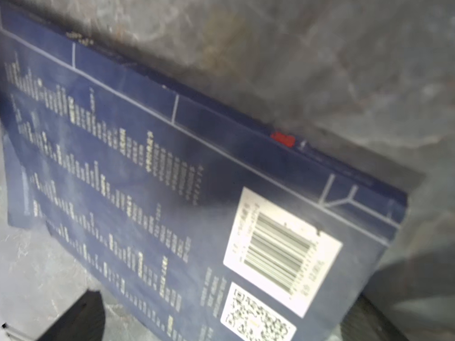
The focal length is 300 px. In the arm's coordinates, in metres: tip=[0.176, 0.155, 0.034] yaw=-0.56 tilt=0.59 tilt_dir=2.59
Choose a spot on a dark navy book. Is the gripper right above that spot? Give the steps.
Dark navy book: at (227, 229)
Going straight down, the gripper lands at: (238, 276)
Error right in the image ~ -0.005 m
Error up in the image ~ 0.017 m
Image right, in the arm's axes = (cos(yaw), sin(yaw)) = (cos(-0.56), sin(-0.56)) = (0.847, -0.531)
Image up, in the arm's axes = (-sin(yaw), cos(yaw)) = (0.531, 0.847)
Move = error right * image right + error up * image up = -0.005 * (0.847, -0.531) + 0.017 * (0.531, 0.847) = (0.005, 0.017) m
Target = tip + move = (0.176, 0.155) + (0.005, 0.017) = (0.181, 0.172) m
Distance to move = sqrt(0.005**2 + 0.017**2) = 0.018 m
Lined up (within 0.02 m)? 0.018 < 0.02, so yes
